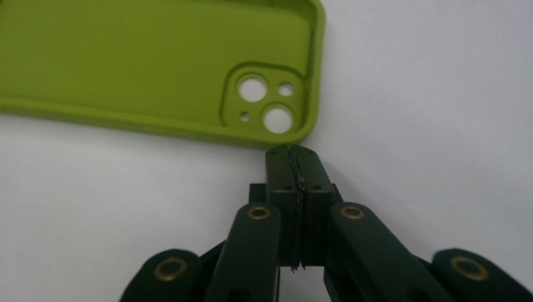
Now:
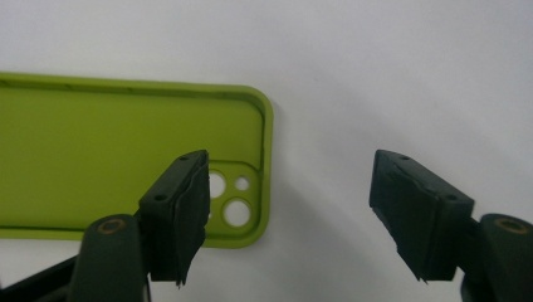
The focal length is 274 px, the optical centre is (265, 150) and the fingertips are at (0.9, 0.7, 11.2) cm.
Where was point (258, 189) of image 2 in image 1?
[303, 96]
